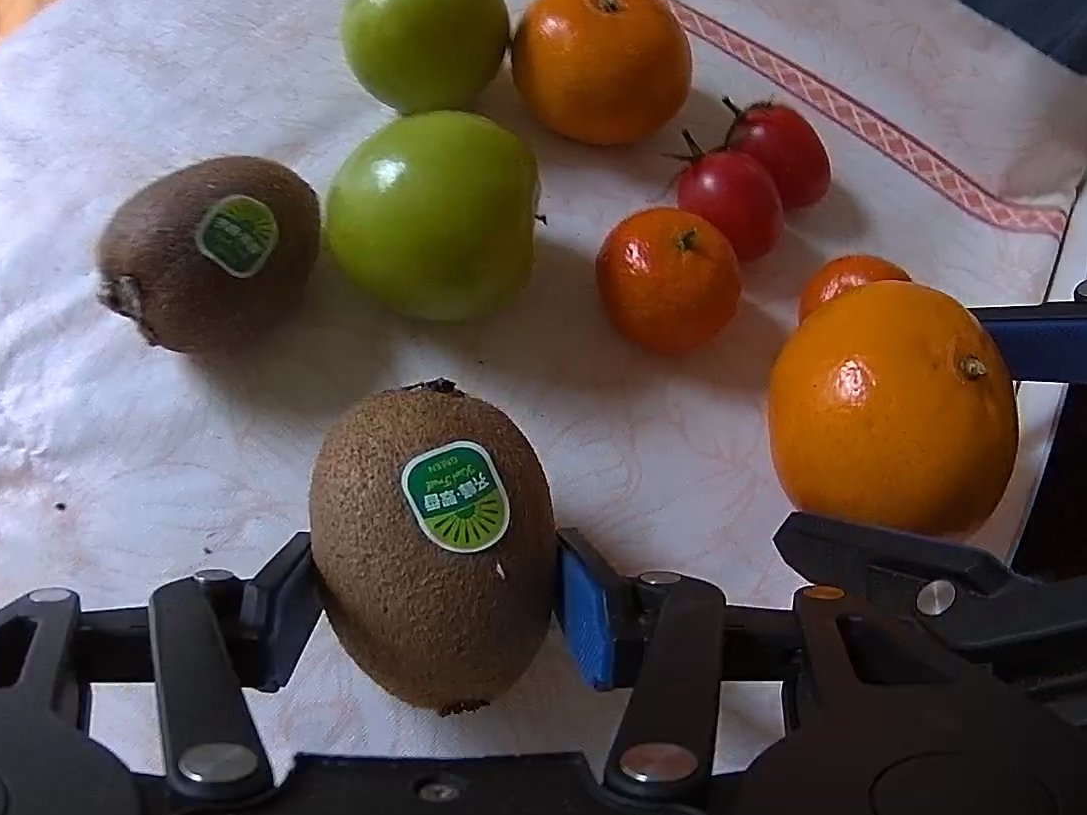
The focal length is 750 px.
By true physical size, the smaller of the green sticker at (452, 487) and the brown kiwi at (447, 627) is the green sticker.
Horizontal move in the image needed to bring the orange at (891, 401) to the green sticker: left.
To reach the orange at (891, 401), the brown kiwi would have to move horizontally in the image, toward the right.
The brown kiwi is the target; the vertical direction the green sticker needs to travel in the image is down.
Sliding the brown kiwi over to the orange at (891, 401) would move it in the image in this vertical direction: up.
